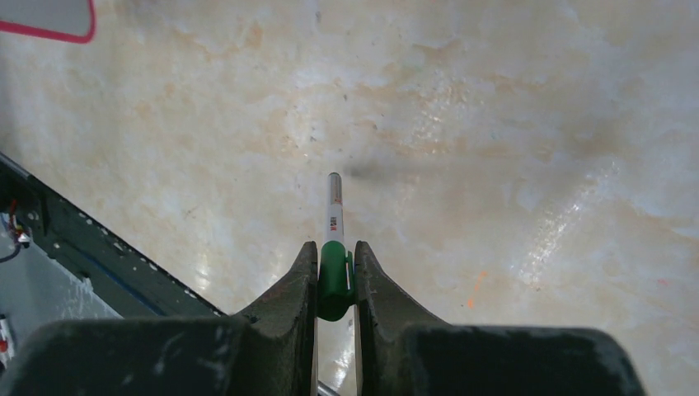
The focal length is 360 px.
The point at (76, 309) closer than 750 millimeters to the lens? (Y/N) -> Y
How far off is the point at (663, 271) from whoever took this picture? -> 189 millimeters
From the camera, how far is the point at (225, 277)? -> 365 millimeters
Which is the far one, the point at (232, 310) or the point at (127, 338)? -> the point at (232, 310)
